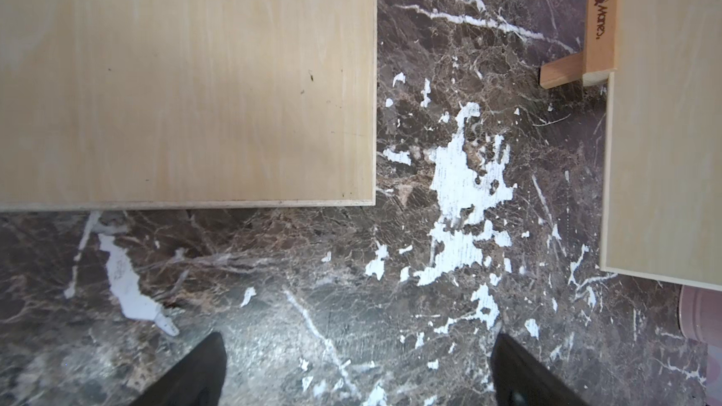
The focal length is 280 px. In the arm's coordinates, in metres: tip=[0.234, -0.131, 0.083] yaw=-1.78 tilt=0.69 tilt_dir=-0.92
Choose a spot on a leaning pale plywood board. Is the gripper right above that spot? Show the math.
Leaning pale plywood board: pixel (686, 155)
Spot straight below the gripper: (295, 285)
Error right in the picture ≈ 0.241 m
Error up in the picture ≈ 0.074 m
Picture right, in the arm's axes = (cos(yaw), sin(yaw)) = (cos(-1.78), sin(-1.78)) = (-0.208, -0.978)
Picture up, in the arm's axes = (-sin(yaw), cos(yaw)) = (0.978, -0.208)
Move = error right × picture right + error up × picture up = 0.241 × (-0.208, -0.978) + 0.074 × (0.978, -0.208) = (0.022, -0.251) m
Target = tip + move = (0.234, -0.131) + (0.022, -0.251) = (0.256, -0.382) m
Length of the move = √(0.022² + (-0.251)²) = 0.252 m
Lined up (within 0.02 m)? 0.252 ≥ 0.02, so no
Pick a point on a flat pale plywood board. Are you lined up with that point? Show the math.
Flat pale plywood board: pixel (169, 67)
Spot straight below the gripper: (295, 285)
Error right in the picture ≈ -0.062 m
Error up in the picture ≈ 0.103 m
Picture right, in the arm's axes = (cos(yaw), sin(yaw)) = (cos(-1.78), sin(-1.78)) = (-0.208, -0.978)
Picture up, in the arm's axes = (-sin(yaw), cos(yaw)) = (0.978, -0.208)
Move = error right × picture right + error up × picture up = -0.062 × (-0.208, -0.978) + 0.103 × (0.978, -0.208) = (0.114, 0.039) m
Target = tip + move = (0.234, -0.131) + (0.114, 0.039) = (0.348, -0.092) m
Length of the move = √(0.114² + 0.039²) = 0.120 m
Lined up (within 0.02 m)? 0.120 ≥ 0.02, so no
